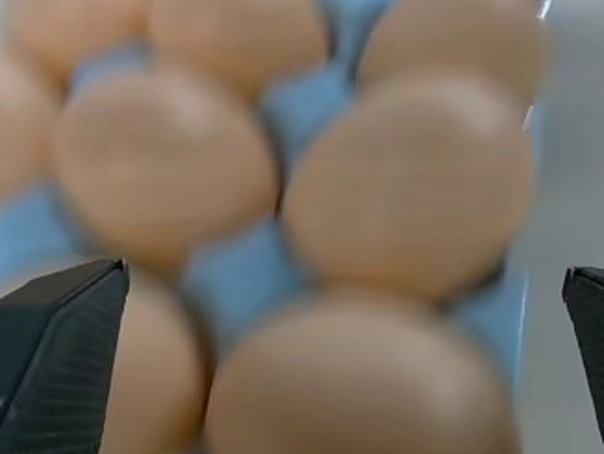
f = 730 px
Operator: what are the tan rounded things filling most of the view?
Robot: brown eggs
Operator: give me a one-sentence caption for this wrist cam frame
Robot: A blurry close-up of brown eggs sitting in a blue tray between two black gripper fingers.
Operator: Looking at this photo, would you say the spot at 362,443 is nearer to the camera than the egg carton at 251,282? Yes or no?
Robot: yes
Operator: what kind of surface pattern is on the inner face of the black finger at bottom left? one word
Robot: ridged
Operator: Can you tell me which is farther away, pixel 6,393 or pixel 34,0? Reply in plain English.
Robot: Of pixel 6,393 and pixel 34,0, the one with the larger depth is pixel 34,0.
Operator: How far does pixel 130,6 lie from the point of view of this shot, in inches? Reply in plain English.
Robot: In this image, the depth of pixel 130,6 is roughly 7.3 inches.
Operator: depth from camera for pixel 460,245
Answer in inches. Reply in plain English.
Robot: From the viewpoint of this photo, pixel 460,245 is 4.7 inches away.
